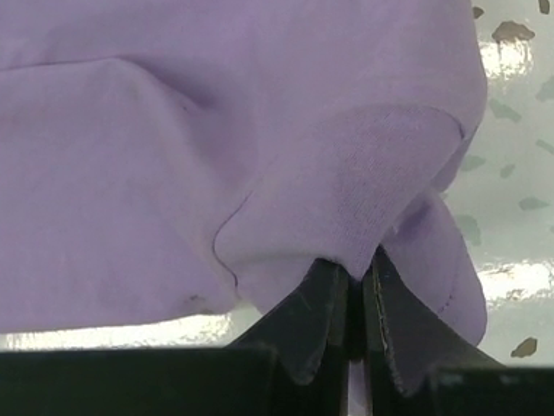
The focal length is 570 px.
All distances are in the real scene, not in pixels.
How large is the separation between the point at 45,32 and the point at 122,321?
0.496ft

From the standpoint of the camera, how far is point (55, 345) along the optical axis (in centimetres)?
32.4

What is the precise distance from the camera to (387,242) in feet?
0.470

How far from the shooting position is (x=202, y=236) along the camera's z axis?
29.0 centimetres

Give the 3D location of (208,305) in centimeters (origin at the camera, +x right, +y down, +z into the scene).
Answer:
(-3.4, 4.9, 30.1)

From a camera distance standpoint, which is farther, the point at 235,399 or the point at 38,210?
the point at 38,210

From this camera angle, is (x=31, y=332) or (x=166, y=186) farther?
(x=31, y=332)

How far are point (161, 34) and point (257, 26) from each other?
0.049 metres

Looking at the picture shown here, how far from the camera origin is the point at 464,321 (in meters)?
0.183

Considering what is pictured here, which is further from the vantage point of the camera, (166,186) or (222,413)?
(166,186)

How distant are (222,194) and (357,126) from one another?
0.463ft

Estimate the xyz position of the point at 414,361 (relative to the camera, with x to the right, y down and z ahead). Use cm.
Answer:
(1.8, 2.0, 7.3)

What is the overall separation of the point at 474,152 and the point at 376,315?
0.210m

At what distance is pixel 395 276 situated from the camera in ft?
0.373

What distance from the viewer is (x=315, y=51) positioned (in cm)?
26.3

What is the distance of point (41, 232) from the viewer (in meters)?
0.314

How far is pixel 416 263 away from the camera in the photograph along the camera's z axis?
0.158 metres

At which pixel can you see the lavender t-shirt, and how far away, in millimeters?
[147,47], 295 millimeters
